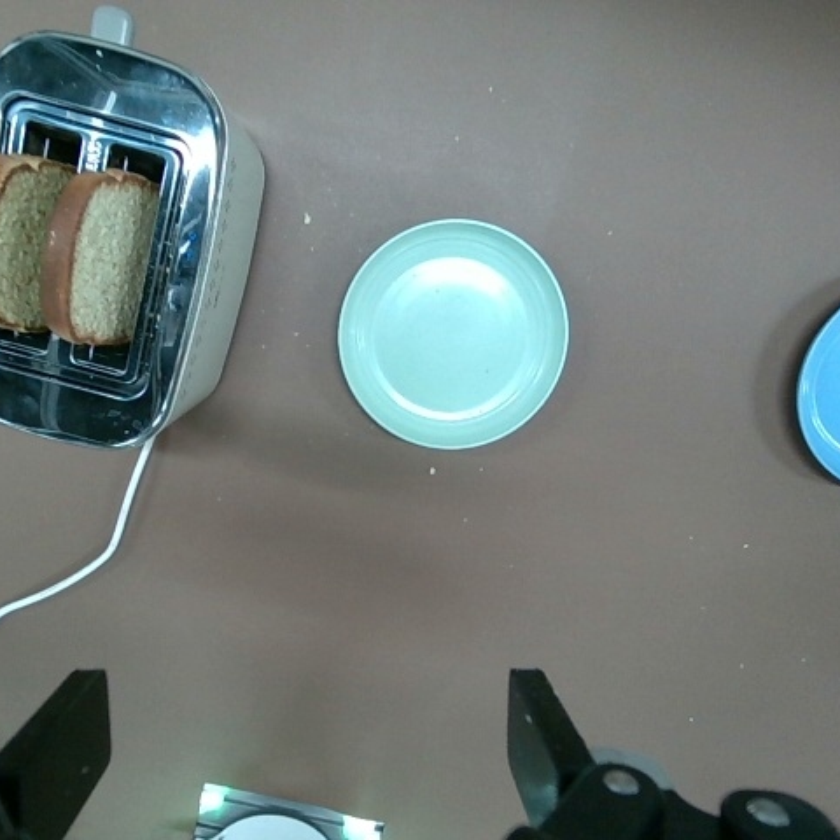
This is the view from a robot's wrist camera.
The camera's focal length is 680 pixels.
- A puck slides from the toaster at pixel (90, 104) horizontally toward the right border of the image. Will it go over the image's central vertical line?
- Yes
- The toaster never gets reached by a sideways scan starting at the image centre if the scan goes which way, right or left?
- Right
